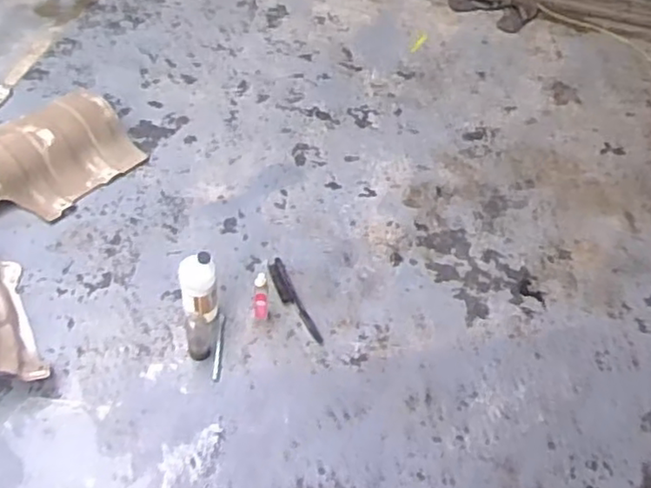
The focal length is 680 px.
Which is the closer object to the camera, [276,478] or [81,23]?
[276,478]

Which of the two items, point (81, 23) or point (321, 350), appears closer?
point (321, 350)

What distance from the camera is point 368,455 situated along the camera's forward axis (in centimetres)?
144.6

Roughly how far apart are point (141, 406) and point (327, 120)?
3.554 feet

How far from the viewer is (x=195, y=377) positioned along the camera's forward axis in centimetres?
157.2

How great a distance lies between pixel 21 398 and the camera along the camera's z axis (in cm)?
150.4

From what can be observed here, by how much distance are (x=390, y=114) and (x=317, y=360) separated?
0.936m

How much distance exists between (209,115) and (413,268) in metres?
0.826

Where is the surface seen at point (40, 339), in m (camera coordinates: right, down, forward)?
(-0.662, 0.223, 1.584)

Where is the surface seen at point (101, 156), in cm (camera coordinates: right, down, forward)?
(-63.9, -24.9, 194.3)

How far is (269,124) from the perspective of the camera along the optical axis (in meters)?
2.146

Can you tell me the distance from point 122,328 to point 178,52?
1119 mm

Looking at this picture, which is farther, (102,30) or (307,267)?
(102,30)

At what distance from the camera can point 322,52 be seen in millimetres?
2391

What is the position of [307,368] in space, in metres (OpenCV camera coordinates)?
(-0.043, 0.293, 1.603)

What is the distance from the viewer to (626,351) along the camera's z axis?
5.508 ft

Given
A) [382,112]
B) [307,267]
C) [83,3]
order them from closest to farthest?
1. [307,267]
2. [382,112]
3. [83,3]

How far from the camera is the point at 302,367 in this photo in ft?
5.253

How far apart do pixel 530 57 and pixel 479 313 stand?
3.755 feet

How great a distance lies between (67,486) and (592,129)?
71.64 inches

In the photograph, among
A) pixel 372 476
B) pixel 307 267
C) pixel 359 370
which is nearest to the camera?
pixel 372 476

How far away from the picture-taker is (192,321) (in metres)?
1.565

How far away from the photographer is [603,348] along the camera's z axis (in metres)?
1.677
